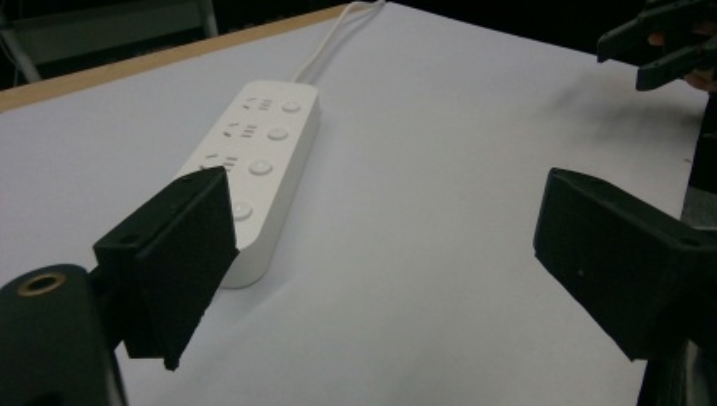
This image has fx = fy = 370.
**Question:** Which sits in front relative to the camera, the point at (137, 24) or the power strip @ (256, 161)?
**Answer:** The power strip @ (256, 161)

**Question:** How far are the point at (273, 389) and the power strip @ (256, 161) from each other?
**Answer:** 14.0 cm

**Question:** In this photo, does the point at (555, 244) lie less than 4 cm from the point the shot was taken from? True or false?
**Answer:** False

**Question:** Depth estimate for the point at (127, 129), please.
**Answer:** 32.7 cm

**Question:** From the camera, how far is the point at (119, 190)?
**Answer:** 26.7 cm

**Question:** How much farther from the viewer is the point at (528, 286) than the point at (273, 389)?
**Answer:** 5.0 cm

